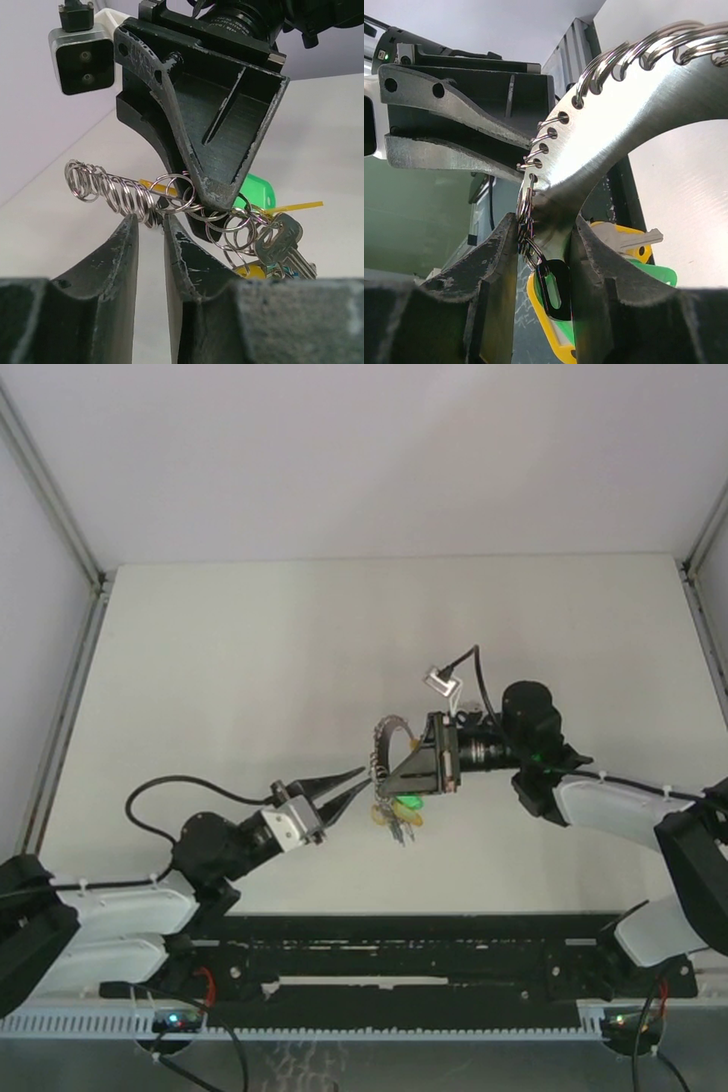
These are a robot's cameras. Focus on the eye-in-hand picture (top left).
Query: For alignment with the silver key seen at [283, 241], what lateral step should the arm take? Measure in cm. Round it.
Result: With respect to the gripper tips, the lateral displacement of the silver key seen at [283, 241] is 6cm to the right.
